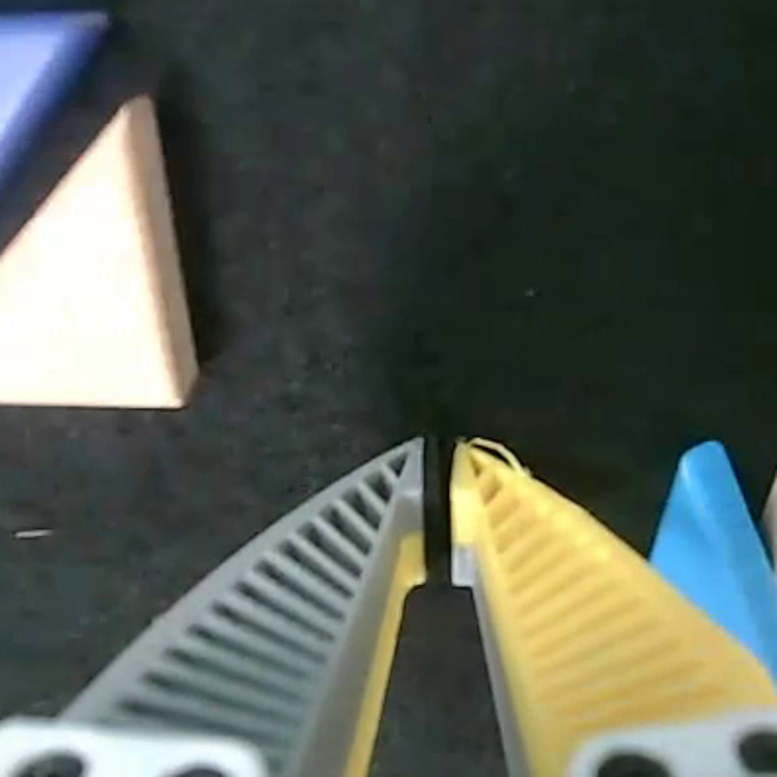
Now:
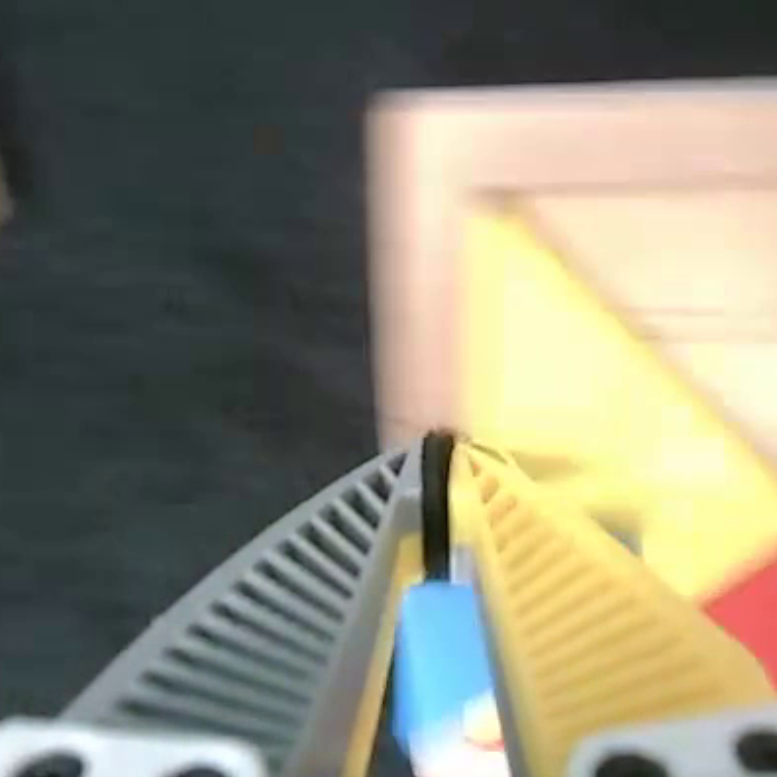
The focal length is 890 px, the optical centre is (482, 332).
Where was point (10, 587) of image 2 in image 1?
hidden
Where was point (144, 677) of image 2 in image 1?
on the gripper
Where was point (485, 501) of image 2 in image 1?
on the gripper
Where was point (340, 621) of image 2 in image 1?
on the gripper
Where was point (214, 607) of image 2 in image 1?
on the gripper
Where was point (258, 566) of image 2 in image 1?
on the gripper
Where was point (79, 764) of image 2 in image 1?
on the gripper
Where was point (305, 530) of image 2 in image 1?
on the gripper
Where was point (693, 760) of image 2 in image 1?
on the gripper
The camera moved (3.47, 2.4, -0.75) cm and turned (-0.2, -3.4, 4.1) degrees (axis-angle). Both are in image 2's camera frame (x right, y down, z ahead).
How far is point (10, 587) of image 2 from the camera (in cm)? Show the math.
In image 1: hidden, so can't triangulate
Estimated depth ≈ 15.2 cm
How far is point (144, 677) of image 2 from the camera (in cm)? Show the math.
In image 1: it moves with the camera, so can't triangulate
Estimated depth ≈ 8.3 cm
